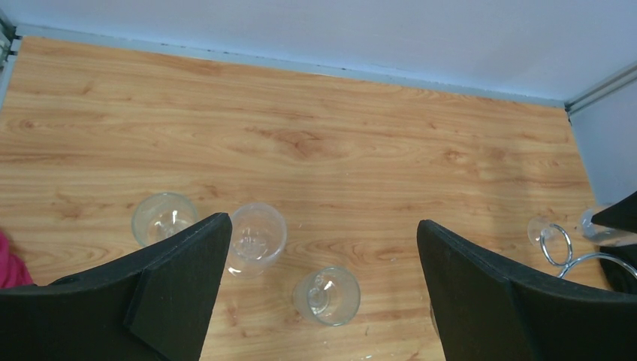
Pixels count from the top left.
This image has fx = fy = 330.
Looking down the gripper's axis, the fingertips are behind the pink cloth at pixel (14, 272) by 7.5 centimetres.
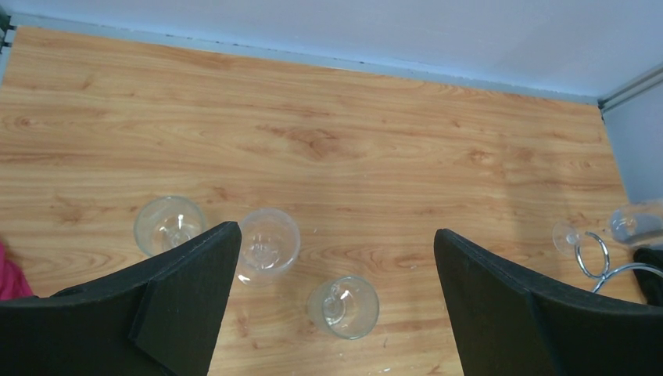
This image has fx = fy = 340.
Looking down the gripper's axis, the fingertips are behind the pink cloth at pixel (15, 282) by 7.5 centimetres.
